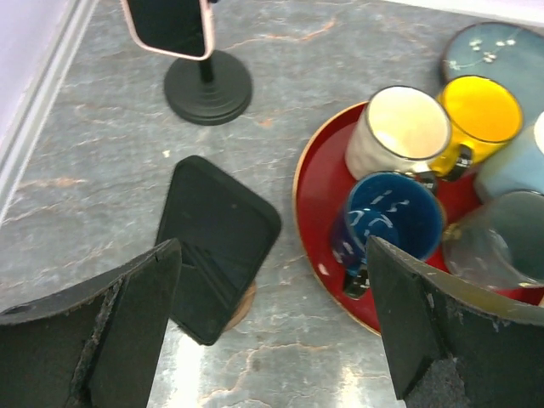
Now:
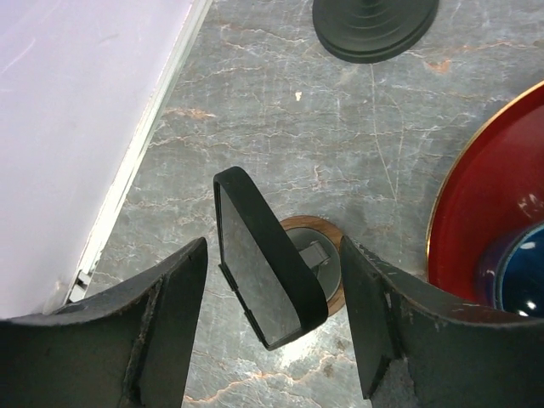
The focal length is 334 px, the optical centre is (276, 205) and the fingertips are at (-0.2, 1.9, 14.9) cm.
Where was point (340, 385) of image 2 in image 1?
[269, 372]
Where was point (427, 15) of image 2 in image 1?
[249, 92]
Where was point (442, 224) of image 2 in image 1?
[301, 214]
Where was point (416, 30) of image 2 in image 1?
[245, 101]
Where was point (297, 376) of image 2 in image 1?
[232, 385]
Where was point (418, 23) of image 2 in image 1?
[244, 97]
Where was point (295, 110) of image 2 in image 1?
[166, 164]
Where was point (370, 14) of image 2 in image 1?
[211, 92]
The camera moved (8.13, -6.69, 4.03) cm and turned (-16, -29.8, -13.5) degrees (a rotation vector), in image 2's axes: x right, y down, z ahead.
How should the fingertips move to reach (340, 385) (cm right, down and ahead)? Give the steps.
Match in image 1: (269, 372)
Lens distortion: small
Without the rotation = (269, 372) rotated by (16, 29.8, 13.5) degrees = (418, 292)
Disparity in y = 292 - 385 = -93 px
Pixels from centre = 292 - 205 = 87 px
Depth = (focal length · move down - pixels from centre · move ahead) / disparity = (334 · (-6.69) - 87 · 4.03) / (-93) = (-2234.46 - 350.61) / (-93) = -2585.07 / (-93) = 27.8 cm
Right of the camera ≈ 5.3 cm
Down from the camera ≈ 15.2 cm
Offset = (right, down, depth) - fingertips = (5.3, 15.2, 27.8) - (-0.2, 1.9, 14.9) = (5.5, 13.3, 12.9) cm
Between the fingers? no
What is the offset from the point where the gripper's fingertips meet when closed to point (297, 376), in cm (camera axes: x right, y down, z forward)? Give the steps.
Match in image 1: (232, 385)
Lens distortion: small
Without the rotation = (232, 385) rotated by (16, 29.8, 13.5) degrees = (378, 288)
Disparity in y = 288 - 376 = -88 px
Pixels from centre = 288 - 205 = 83 px
Depth = (focal length · move down - pixels from centre · move ahead) / disparity = (334 · (-6.69) - 83 · 4.03) / (-88) = (-2234.46 - 334.49) / (-88) = -2568.95 / (-88) = 29.2 cm
Right of the camera = (x - centre x) · depth / focal length = (297 - 276) · 29.2 / 334 = 1.8 cm
Down from the camera = (y - centre y) · depth / focal length = (376 - 205) · 29.2 / 334 = 14.9 cm
Offset = (right, down, depth) - fingertips = (1.8, 14.9, 29.2) - (-0.2, 1.9, 14.9) = (2.0, 13.0, 14.3) cm
Between the fingers? no
